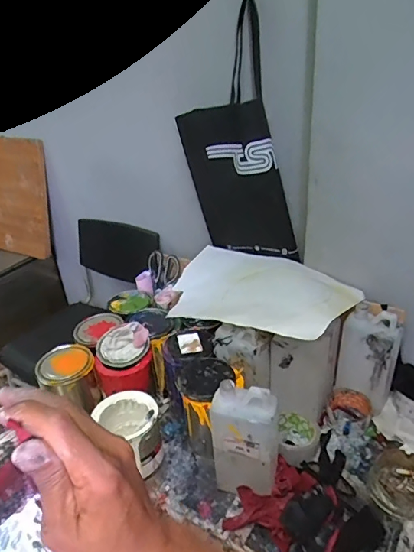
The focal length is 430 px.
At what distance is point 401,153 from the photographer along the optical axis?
31.84 inches

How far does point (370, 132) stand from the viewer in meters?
0.856

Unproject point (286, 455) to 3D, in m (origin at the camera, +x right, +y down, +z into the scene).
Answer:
(0.136, 0.308, 0.739)

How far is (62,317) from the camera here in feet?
4.899

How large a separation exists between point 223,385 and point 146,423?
0.147 m

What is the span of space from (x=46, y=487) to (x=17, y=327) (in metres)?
1.256

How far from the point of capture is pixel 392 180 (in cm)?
85.6

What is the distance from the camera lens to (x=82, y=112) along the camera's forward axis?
3.904 feet

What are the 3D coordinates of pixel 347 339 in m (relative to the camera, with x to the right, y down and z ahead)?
(0.261, 0.117, 0.801)

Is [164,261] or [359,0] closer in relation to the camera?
[359,0]

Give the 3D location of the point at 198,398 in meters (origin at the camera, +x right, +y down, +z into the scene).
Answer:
(-0.014, 0.202, 0.705)

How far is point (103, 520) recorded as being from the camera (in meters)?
0.259

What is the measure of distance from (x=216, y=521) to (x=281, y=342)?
307 millimetres

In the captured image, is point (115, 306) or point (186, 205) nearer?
point (115, 306)

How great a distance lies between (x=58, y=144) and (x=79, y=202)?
0.178 metres

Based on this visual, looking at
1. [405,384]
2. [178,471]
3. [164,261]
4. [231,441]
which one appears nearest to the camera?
[231,441]

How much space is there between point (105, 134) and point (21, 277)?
56.1 cm

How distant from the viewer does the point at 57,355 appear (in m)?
0.816

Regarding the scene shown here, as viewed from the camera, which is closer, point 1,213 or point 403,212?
point 403,212

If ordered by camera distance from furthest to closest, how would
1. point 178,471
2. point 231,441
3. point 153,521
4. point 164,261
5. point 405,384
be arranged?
point 164,261, point 405,384, point 178,471, point 231,441, point 153,521

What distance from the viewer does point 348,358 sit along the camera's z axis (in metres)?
0.816

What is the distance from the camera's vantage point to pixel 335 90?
2.908 ft

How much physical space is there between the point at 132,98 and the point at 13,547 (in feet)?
3.334
